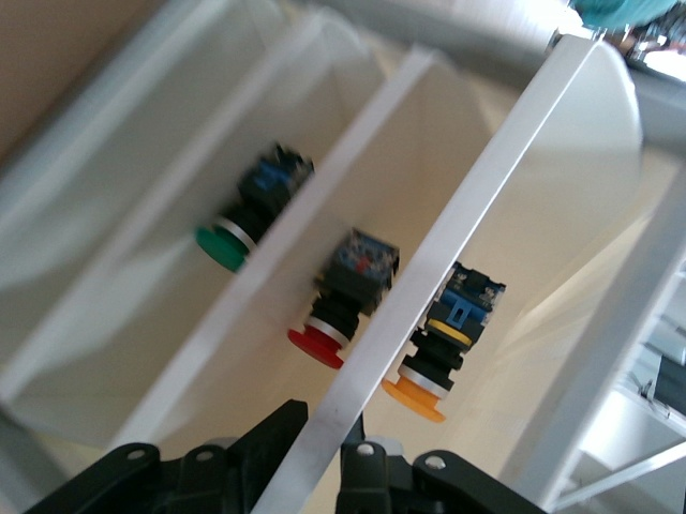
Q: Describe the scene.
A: A pale holder is split into slots by white dividers, and three push-button style parts with coloured caps lie in separate slots. Black gripper fingers reach in from the bottom edge. The view is tilted and a bit blurry, with some clutter in the background.
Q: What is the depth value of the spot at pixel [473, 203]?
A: Around 0.137 m.
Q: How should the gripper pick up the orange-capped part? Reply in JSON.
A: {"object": "orange-capped part", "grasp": "close the fingers on opposite sides of the dark body", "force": "gentle", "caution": "avoid hitting the white divider beside it"}
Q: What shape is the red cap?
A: Round, like a mushroom head
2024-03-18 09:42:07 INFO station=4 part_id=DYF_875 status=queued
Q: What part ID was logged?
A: DYF_875
